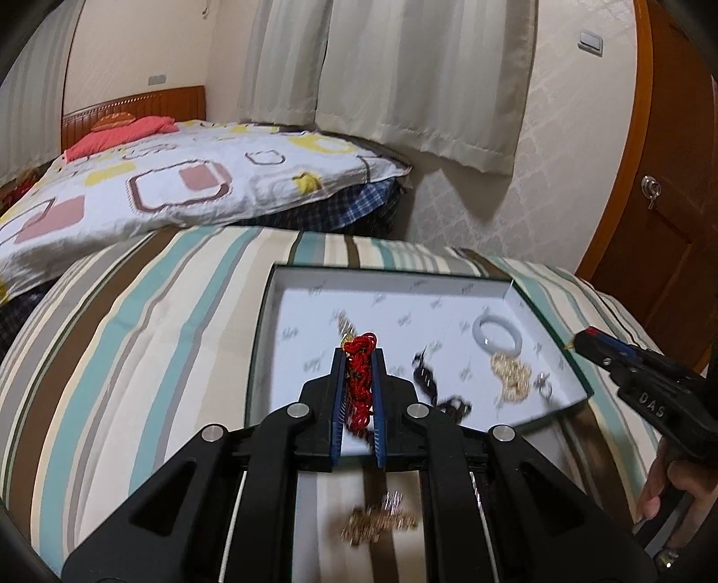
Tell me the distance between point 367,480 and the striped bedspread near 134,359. Roughly 235 millimeters
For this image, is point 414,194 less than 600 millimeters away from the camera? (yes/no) No
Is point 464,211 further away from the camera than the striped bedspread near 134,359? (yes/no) Yes
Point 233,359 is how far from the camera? Roughly 228 millimeters
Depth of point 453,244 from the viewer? Roughly 1014 millimeters
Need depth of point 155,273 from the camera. Roughly 302 millimeters
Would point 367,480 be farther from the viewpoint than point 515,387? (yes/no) No
